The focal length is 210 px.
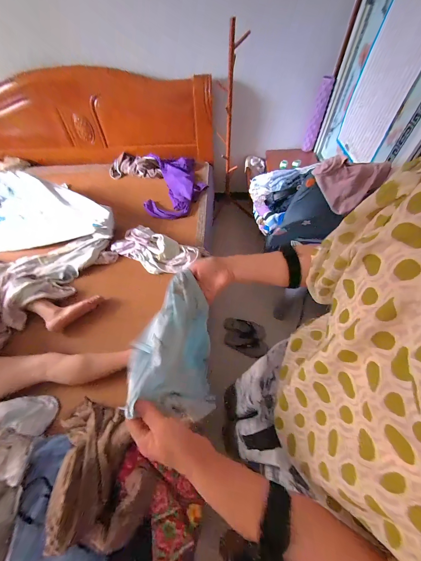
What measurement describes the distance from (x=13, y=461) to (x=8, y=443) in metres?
0.056

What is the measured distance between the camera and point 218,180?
1.779m

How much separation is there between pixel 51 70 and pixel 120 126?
1.539 ft

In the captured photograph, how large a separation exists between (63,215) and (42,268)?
0.393 m

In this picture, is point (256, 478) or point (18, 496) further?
point (18, 496)

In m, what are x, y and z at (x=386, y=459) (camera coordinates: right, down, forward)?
(0.158, 0.161, 0.195)

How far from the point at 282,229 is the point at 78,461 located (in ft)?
4.252

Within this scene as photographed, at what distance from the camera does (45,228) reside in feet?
4.340

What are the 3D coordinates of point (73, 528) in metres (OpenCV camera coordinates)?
(-0.333, 0.602, 0.516)

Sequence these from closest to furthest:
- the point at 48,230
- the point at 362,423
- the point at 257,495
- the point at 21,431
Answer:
the point at 362,423
the point at 257,495
the point at 21,431
the point at 48,230

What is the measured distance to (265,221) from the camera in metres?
1.309

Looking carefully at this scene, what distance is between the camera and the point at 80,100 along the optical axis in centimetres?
151.2

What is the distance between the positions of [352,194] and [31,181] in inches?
73.09

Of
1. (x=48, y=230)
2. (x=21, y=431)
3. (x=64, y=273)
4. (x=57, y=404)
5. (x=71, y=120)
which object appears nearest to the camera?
(x=21, y=431)

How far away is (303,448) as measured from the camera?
292 mm

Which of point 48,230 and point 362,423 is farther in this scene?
point 48,230

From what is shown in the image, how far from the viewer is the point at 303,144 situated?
1.845 meters

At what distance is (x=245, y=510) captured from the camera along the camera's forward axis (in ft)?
0.786

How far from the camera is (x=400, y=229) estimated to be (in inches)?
7.41

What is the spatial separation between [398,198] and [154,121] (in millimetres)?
1949

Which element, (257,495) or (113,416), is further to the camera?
(113,416)

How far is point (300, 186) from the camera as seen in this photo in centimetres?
101.9

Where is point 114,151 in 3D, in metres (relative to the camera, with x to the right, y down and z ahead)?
(-0.868, -1.162, 1.879)
